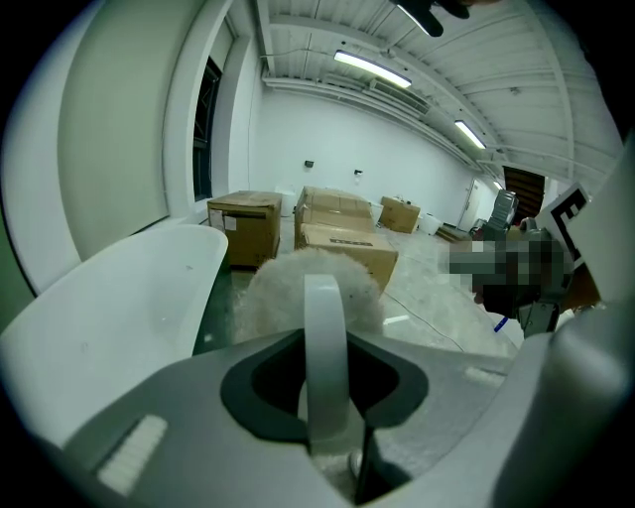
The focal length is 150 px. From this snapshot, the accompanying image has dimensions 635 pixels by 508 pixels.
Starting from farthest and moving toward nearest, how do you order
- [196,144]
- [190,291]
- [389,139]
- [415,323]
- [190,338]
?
[389,139], [196,144], [415,323], [190,291], [190,338]

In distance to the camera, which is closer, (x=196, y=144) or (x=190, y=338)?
(x=190, y=338)

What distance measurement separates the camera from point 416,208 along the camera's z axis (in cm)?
272.3

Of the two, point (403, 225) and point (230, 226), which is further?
point (403, 225)

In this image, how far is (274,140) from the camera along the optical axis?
7.459 ft

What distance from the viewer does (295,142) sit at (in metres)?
2.372

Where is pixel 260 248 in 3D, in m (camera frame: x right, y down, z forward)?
(-0.408, -0.039, 1.002)

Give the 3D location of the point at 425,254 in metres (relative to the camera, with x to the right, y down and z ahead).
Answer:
(1.680, 0.005, 2.079)

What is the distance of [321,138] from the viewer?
2.415 m

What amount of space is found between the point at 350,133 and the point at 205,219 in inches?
115.46

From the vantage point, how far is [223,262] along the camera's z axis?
36.3 cm

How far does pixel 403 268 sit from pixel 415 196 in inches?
109.96

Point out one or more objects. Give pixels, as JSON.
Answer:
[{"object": "handle", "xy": [324, 338]}]

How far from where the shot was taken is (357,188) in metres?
3.003

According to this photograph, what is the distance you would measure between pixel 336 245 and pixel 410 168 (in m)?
3.577

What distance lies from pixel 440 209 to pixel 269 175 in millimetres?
4590

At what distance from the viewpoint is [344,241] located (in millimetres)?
781

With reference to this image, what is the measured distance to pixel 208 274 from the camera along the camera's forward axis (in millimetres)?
290
